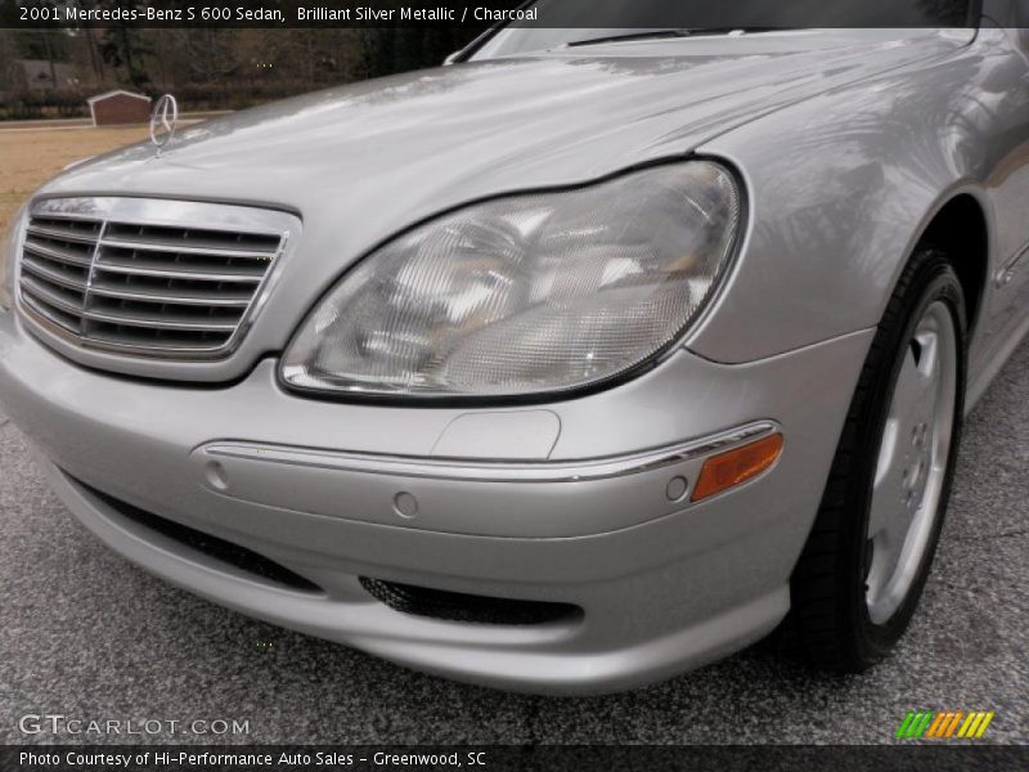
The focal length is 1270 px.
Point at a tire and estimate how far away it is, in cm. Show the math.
Location: (857, 479)
Endpoints: (830, 668), (938, 251)
Size in pixels = sqrt((938 - 830)^2 + (668 - 251)^2) = 431 px
Physical size: about 61.4 cm
Distance = focal length * physical size / size in pixels = 1270 * 61.4 / 431 = 180.9 cm
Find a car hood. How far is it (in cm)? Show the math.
Location: (491, 128)
Endpoints: (41, 192), (961, 44)
Size in pixels = sqrt((961 - 41)^2 + (192 - 44)^2) = 932 px
Physical size: about 142.2 cm
Distance = focal length * physical size / size in pixels = 1270 * 142.2 / 932 = 193.8 cm
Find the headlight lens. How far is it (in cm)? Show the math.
Location: (525, 292)
Endpoints: (286, 366), (737, 227)
Size in pixels = sqrt((737 - 286)^2 + (366 - 227)^2) = 472 px
Physical size: about 60.6 cm
Distance = focal length * physical size / size in pixels = 1270 * 60.6 / 472 = 163.1 cm
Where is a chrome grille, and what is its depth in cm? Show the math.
Location: (144, 282)
Endpoints: (21, 274), (260, 290)
Size in pixels = sqrt((260 - 21)^2 + (290 - 274)^2) = 240 px
Physical size: about 34.1 cm
Distance = focal length * physical size / size in pixels = 1270 * 34.1 / 240 = 180.4 cm
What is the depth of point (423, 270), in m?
1.659
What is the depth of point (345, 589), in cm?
170.0
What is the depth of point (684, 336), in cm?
156.5
